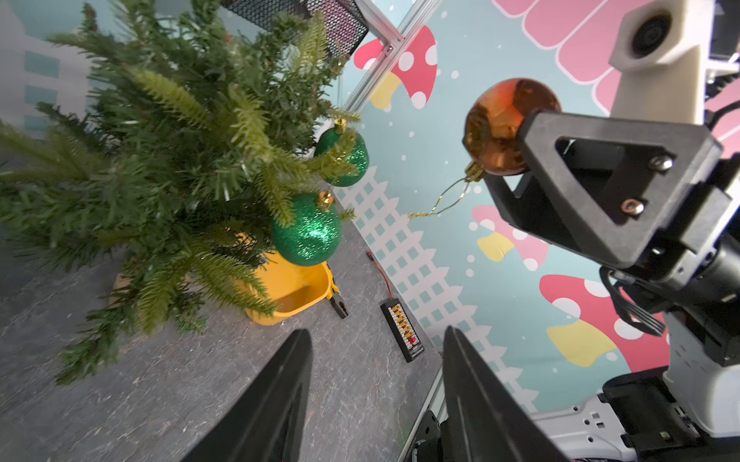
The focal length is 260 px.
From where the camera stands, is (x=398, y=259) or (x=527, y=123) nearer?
(x=527, y=123)

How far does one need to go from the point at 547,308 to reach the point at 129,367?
79.5cm

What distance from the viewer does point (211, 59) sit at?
170mm

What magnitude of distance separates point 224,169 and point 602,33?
2.387 feet

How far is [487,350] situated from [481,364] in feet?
2.52

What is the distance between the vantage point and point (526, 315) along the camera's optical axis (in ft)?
2.16

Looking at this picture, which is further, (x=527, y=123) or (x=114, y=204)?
(x=114, y=204)

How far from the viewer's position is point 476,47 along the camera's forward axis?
2.070ft

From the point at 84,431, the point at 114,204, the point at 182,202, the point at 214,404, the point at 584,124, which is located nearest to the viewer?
the point at 584,124

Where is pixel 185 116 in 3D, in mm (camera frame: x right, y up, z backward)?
(-116, 63, -160)

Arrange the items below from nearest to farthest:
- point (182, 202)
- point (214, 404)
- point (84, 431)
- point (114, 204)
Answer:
point (114, 204), point (182, 202), point (84, 431), point (214, 404)

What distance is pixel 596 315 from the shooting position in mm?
590

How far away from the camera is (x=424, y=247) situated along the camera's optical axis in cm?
75.7

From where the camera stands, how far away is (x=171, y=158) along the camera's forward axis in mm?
194

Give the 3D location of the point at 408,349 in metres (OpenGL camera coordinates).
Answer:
(0.095, -0.303, -0.673)

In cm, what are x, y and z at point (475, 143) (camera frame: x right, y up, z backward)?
(5.4, 4.0, -13.4)

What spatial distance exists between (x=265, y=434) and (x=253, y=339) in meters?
0.44

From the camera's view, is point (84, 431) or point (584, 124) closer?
point (584, 124)

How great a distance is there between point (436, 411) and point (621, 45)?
713mm

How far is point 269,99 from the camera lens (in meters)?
0.19

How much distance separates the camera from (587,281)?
23.18 inches

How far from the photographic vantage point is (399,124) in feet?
2.49

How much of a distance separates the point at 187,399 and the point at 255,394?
389mm
